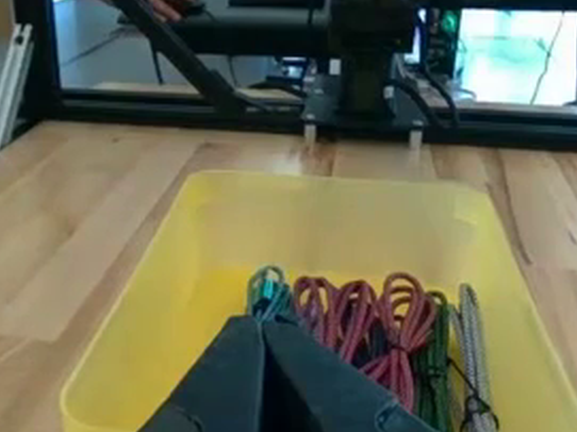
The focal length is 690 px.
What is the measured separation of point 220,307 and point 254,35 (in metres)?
0.73

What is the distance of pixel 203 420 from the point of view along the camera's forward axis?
7.0 cm

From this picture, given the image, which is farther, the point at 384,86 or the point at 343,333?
the point at 384,86

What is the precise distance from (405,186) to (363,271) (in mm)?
67

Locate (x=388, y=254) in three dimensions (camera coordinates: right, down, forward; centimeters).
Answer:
(6.1, 2.4, 44.7)

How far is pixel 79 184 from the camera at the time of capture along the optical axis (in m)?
0.61

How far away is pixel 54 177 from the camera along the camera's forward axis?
616 mm

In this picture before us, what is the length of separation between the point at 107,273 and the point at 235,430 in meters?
0.41

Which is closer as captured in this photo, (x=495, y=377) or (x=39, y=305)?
(x=495, y=377)

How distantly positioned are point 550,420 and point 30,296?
0.30m

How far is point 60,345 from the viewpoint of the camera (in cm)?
38.1

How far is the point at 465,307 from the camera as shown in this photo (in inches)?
15.62

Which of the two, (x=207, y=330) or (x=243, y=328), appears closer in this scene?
(x=243, y=328)

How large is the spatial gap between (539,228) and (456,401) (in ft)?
0.81

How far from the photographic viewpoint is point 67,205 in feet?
1.84

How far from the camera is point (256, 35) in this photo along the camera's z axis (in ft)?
3.52

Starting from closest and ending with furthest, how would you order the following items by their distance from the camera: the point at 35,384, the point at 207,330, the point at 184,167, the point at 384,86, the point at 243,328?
the point at 243,328, the point at 35,384, the point at 207,330, the point at 184,167, the point at 384,86

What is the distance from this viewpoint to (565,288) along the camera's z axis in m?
0.47

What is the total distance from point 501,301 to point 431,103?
492mm

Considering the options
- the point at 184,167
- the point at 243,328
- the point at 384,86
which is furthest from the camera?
the point at 384,86

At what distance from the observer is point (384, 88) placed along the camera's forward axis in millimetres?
737

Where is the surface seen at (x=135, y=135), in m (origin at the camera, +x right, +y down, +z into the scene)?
(-0.169, -0.089, 0.744)

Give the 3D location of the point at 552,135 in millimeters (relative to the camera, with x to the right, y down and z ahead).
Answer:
(265, -82, 743)
